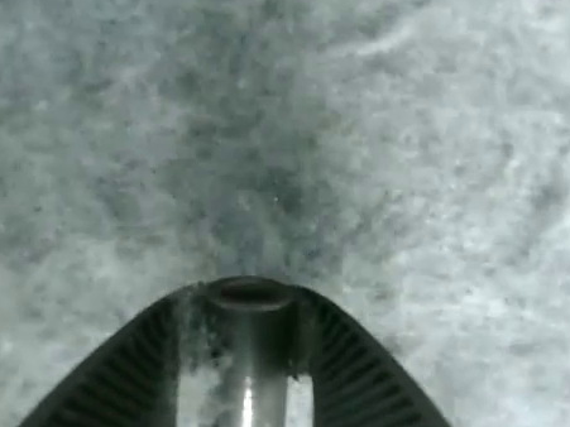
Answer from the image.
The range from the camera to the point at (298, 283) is 5 inches.
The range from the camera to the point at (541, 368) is 5 inches.
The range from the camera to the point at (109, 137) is 5 inches.
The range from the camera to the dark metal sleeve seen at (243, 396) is 4 inches.
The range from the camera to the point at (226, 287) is 5 inches.
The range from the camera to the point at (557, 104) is 5 inches.
